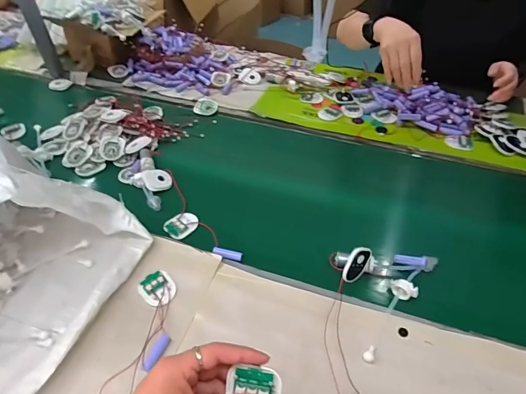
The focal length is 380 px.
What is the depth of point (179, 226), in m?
0.674
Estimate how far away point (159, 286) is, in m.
0.575
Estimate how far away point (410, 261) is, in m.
0.594
